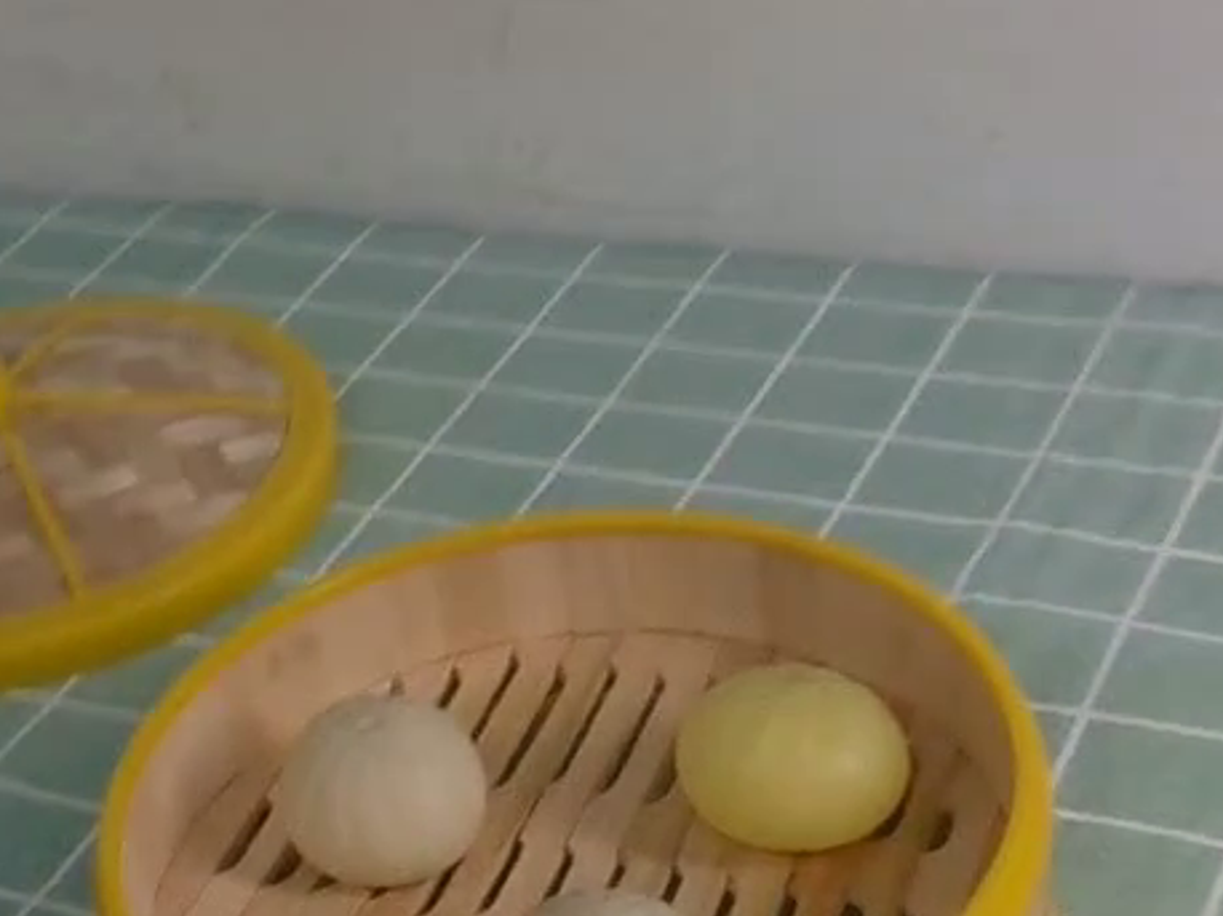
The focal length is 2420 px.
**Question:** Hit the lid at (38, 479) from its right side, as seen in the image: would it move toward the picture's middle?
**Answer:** no

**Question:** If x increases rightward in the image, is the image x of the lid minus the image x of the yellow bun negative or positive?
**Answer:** negative

